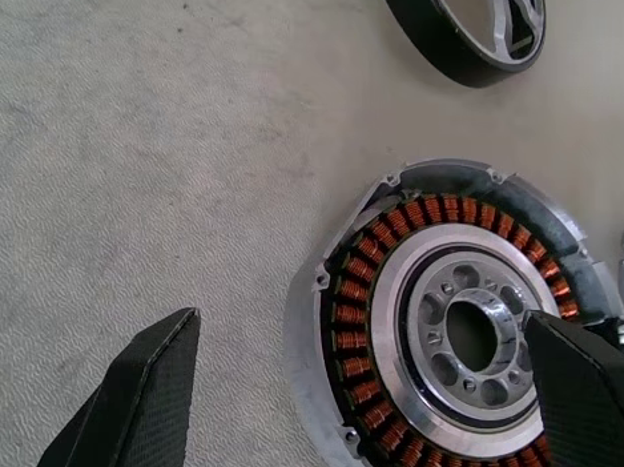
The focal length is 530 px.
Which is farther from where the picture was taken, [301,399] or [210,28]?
[210,28]

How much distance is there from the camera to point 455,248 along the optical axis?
5.52 inches

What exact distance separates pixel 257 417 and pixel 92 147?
79 millimetres

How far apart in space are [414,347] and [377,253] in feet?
0.08

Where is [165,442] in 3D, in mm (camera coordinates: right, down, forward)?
(-23, 32, 79)

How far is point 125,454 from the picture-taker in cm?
6.4

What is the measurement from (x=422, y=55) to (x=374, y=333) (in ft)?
0.34

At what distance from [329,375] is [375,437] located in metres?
0.02

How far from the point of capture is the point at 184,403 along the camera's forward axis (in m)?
0.09

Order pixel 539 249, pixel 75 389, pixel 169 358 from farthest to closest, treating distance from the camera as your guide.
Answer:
pixel 539 249, pixel 75 389, pixel 169 358

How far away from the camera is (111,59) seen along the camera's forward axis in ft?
0.47

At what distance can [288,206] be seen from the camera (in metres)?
0.15

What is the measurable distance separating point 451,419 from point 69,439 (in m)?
0.09

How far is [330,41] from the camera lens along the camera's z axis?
17.6 centimetres

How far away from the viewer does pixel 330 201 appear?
0.507ft

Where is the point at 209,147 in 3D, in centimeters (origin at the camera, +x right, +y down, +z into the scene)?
(-2.8, -2.4, 14.5)

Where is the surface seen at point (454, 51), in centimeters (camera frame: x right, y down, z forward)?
(4.7, -6.0, 17.5)

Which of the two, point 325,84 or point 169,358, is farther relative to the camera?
point 325,84

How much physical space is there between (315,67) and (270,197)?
0.05 m

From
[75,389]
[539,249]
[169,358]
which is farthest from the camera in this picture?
[539,249]

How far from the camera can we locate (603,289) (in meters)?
0.15

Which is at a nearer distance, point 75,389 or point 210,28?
point 75,389

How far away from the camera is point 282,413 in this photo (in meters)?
0.13
